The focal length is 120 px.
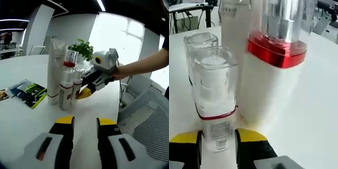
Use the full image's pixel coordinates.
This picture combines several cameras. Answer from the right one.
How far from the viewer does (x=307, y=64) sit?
36.1cm

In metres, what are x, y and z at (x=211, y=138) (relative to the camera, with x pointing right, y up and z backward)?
(-0.032, -0.046, -0.092)

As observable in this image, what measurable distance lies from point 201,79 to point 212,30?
0.554 metres

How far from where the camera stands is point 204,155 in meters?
0.125

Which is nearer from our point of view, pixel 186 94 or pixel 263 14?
pixel 263 14

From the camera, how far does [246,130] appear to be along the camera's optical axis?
11.0 centimetres

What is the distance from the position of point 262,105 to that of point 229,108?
2.6 cm

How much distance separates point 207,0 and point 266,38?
68.5cm

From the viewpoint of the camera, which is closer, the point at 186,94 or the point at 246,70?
the point at 246,70

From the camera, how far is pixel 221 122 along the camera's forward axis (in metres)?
0.084

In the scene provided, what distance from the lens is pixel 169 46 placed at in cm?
34.8

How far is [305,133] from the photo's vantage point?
0.174m

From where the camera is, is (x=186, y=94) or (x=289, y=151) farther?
(x=186, y=94)

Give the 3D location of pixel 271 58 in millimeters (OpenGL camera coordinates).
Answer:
(11, 15, -72)

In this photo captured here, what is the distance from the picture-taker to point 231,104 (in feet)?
0.266

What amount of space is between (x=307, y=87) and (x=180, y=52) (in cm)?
36.7

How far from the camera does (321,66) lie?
0.372 m

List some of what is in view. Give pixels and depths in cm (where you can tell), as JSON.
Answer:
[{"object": "small clear-capped bottle", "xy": [215, 102]}, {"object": "large red-banded bottle", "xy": [272, 53], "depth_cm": 7.1}]
